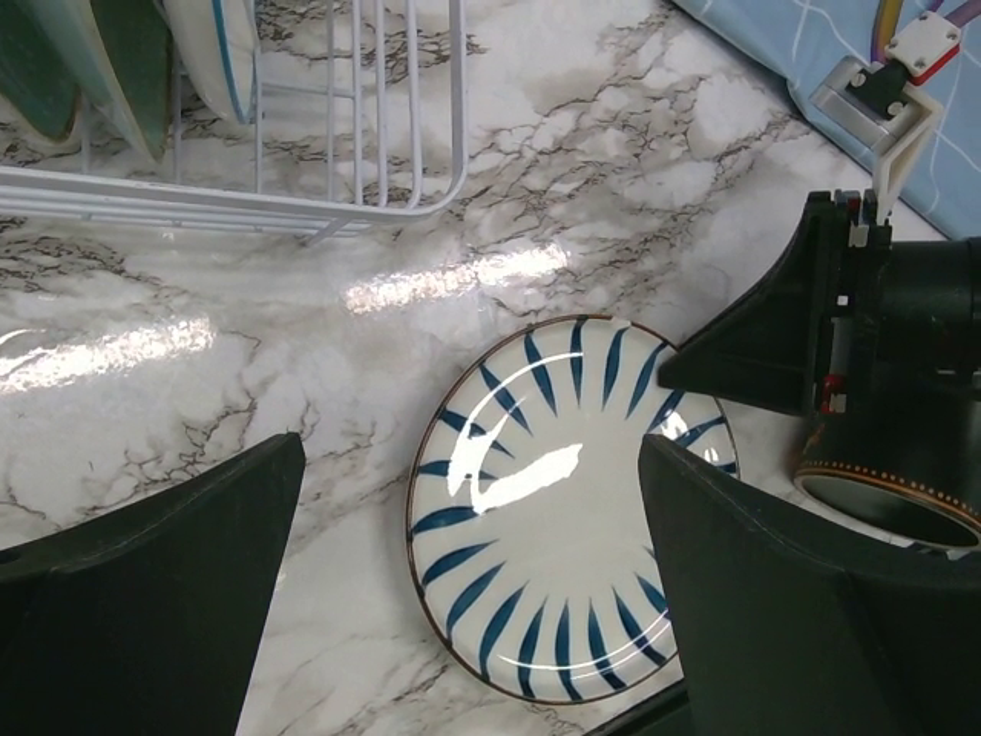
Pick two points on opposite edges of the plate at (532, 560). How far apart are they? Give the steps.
Physical span ≈ 20.5 cm
Opposite edges: (500, 689), (625, 321)
Span in pixels = √((625 − 500)² + (689 − 321)²) = 389 px
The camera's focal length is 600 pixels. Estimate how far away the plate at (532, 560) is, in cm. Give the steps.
Depth = focal length × physical span / span in pixels = 600 × 20.5 / 389 = 31.6 cm
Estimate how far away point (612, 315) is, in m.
0.34
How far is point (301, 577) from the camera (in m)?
0.28
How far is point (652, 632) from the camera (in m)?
0.35
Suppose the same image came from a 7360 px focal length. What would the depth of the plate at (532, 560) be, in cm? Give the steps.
Depth = focal length × physical span / span in pixels = 7360 × 20.5 / 389 = 387.9 cm
